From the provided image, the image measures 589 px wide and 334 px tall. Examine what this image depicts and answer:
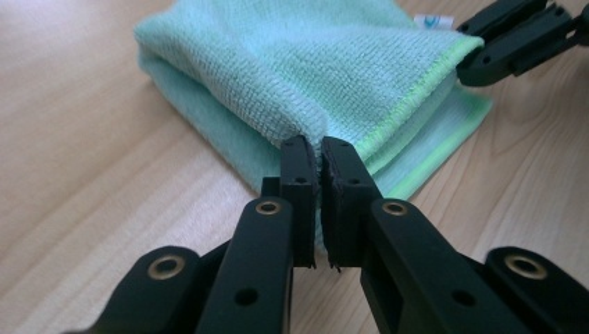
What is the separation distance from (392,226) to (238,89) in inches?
2.73

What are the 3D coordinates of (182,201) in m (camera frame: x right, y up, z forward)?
(-0.045, -0.014, 0.122)

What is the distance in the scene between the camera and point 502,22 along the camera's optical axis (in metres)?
0.13

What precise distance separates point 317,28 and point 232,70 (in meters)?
0.06

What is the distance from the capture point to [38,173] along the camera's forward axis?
4.69 inches

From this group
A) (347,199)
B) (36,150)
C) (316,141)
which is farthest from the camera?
(36,150)

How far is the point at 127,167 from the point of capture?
125mm

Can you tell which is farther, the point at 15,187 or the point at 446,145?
the point at 446,145

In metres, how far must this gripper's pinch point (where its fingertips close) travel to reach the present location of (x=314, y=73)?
0.03

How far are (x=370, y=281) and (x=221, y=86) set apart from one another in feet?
0.26

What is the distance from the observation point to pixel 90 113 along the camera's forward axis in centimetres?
13.3

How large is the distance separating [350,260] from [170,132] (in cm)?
9.7

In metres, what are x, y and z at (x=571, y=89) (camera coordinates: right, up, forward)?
(0.169, 0.047, 0.183)

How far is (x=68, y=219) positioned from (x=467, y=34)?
0.18m

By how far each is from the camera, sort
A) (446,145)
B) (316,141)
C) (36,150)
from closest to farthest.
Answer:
(316,141), (36,150), (446,145)

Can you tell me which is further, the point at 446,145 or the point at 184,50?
the point at 446,145

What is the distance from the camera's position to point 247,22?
5.36 inches

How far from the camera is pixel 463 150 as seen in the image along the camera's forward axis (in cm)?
15.2

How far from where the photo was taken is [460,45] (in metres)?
0.12

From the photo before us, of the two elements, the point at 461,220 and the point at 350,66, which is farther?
the point at 461,220

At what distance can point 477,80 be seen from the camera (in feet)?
0.44

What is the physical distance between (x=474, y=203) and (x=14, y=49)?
229mm

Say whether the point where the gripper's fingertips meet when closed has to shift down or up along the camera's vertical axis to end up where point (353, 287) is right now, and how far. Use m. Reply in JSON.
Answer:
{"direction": "down", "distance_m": 0.051}

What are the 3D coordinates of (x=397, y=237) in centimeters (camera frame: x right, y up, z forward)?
(2.1, -1.4, 6.2)

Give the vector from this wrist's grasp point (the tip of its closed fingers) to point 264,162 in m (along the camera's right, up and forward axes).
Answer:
(-0.016, -0.003, 0.009)

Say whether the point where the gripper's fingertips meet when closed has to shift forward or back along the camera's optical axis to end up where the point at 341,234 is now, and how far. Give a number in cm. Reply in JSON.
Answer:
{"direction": "back", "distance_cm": 2.8}

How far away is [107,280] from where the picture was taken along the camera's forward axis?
0.11 meters
